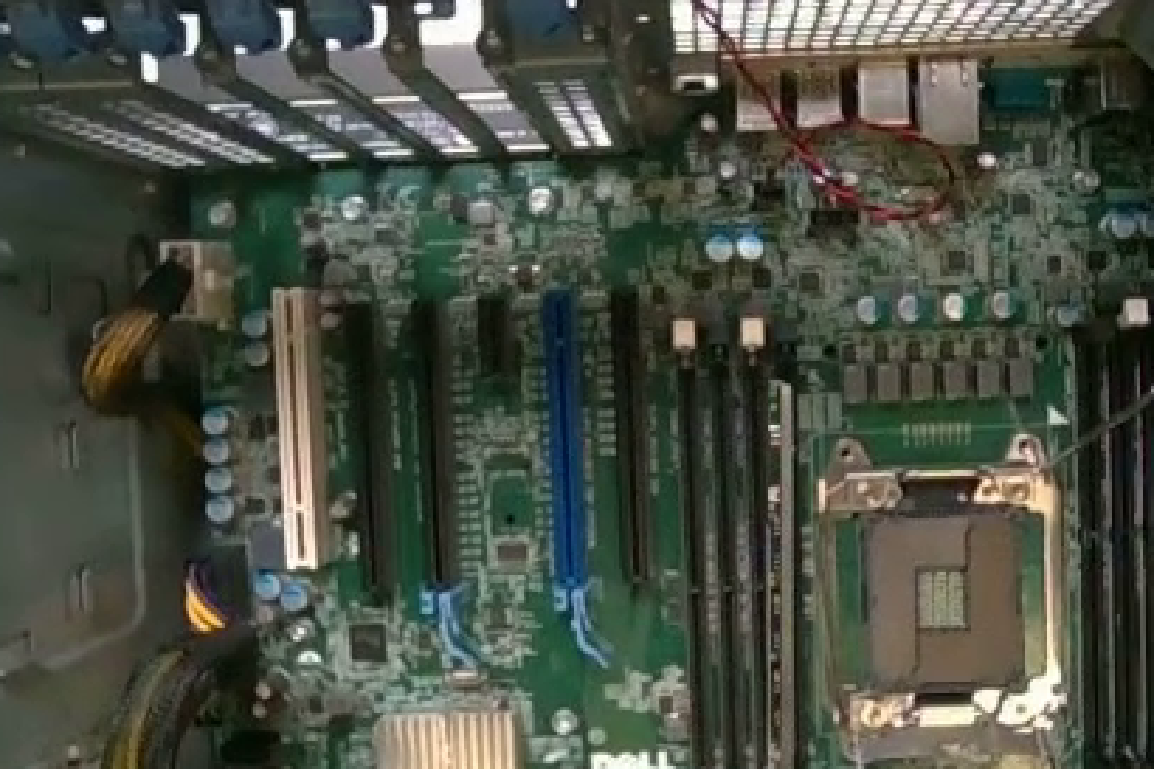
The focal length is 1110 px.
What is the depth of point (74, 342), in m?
0.296
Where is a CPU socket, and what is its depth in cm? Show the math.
Pixel: (941, 559)
Edges: (938, 468), (946, 741)
Span in the image = √((946 − 938)² + (741 − 468)²) = 273 px
Physical span ≈ 8.5 cm
Distance = focal length × physical span ÷ span in the image = 1110 × 8.5 ÷ 273 = 34.6 cm
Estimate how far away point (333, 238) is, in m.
0.348
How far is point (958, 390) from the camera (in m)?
0.343
